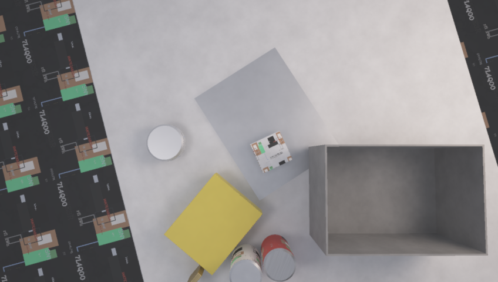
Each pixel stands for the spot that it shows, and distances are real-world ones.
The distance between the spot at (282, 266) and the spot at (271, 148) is 25cm.
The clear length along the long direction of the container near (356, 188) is 29cm.
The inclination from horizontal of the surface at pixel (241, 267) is 0°.
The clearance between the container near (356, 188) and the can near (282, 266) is 5cm.
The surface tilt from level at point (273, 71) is 0°.
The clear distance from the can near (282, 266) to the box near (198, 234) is 5cm.
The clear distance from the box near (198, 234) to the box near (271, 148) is 7cm.
